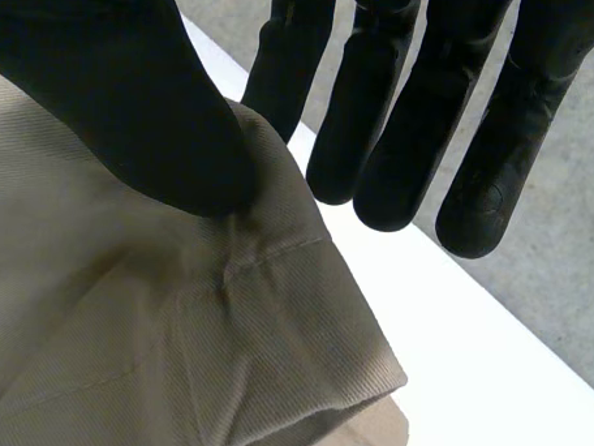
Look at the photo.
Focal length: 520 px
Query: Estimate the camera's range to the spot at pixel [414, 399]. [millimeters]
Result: Looking through the camera, the spot at pixel [414, 399] is about 395 mm away.
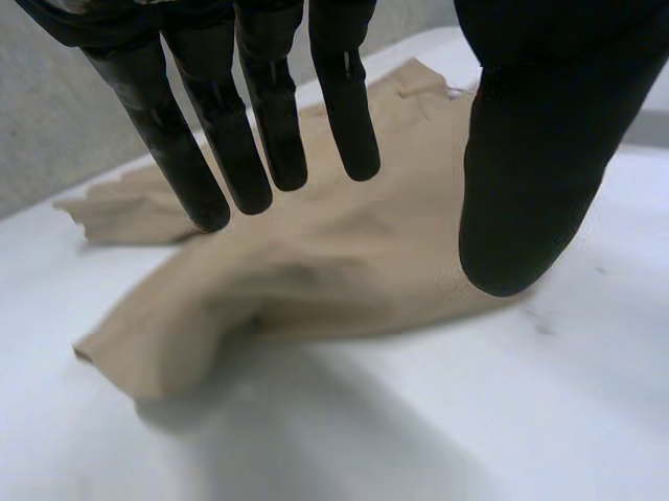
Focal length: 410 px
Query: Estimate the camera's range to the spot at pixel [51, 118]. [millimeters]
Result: Looking through the camera, the spot at pixel [51, 118] is about 595 mm away.
